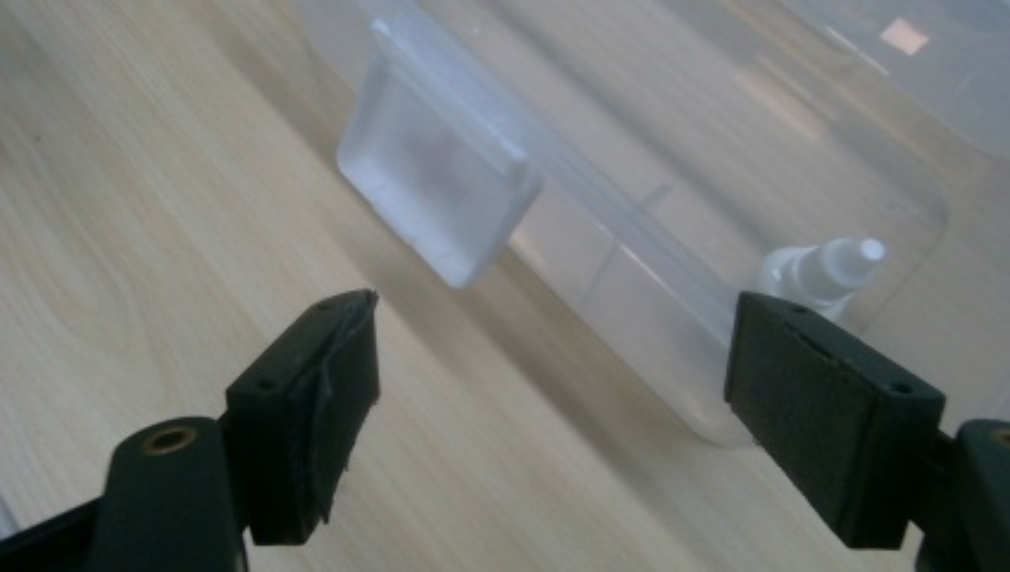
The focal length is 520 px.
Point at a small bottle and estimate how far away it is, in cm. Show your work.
Pixel: (815, 275)
Edge pixels: (758, 278), (870, 278)
Size in the image = 870 - 758 = 112 px
Real size: about 3.5 cm
Distance = focal length * real size / size in the image = 520 * 3.5 / 112 = 16.2 cm
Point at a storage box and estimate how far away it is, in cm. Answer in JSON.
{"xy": [658, 139], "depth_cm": 25.3}
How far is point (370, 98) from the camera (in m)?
0.17
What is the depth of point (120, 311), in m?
0.22
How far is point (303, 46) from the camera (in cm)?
26.5
